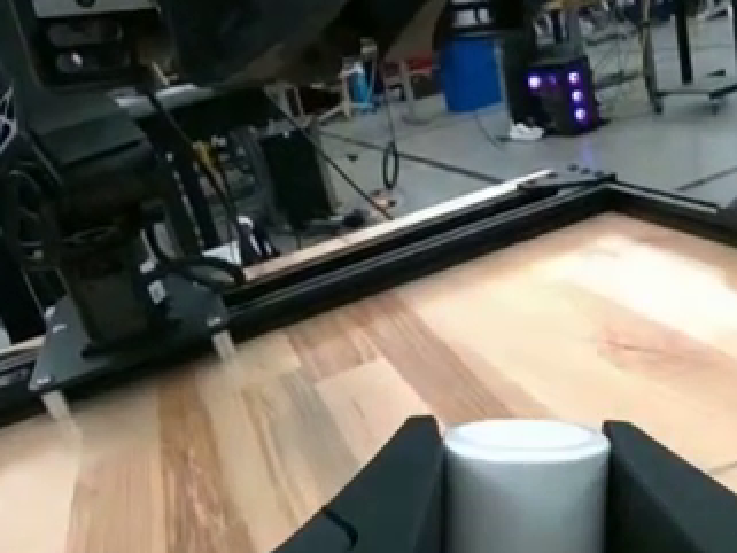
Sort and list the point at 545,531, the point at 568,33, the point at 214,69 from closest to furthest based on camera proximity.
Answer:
the point at 545,531 < the point at 214,69 < the point at 568,33

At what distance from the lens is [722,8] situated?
16.411 ft

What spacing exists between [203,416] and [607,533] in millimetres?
362

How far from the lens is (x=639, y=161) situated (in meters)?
3.92

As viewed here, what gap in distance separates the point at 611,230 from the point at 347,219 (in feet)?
12.15

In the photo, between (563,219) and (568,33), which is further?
(568,33)

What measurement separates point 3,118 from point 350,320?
0.24 metres

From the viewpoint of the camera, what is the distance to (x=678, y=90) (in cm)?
503.2

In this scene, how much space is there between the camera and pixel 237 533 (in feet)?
1.02

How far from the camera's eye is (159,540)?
12.69 inches

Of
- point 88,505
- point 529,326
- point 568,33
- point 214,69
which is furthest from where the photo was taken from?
point 568,33

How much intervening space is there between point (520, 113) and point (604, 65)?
802 mm

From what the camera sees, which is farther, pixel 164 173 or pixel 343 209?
pixel 343 209

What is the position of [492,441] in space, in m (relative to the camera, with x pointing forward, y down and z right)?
(0.093, 0.021, 0.016)

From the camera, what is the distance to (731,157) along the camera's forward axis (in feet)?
11.75

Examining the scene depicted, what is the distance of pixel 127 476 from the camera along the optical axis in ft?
1.27

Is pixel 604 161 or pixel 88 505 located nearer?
pixel 88 505

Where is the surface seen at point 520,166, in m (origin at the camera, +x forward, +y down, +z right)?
(4.460, -0.660, 0.918)

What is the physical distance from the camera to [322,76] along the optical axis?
260 millimetres

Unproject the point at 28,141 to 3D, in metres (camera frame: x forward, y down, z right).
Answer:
(0.450, -0.076, -0.191)

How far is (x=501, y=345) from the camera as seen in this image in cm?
40.8

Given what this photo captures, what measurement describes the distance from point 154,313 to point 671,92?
205.97 inches

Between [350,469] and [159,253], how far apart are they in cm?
26.3
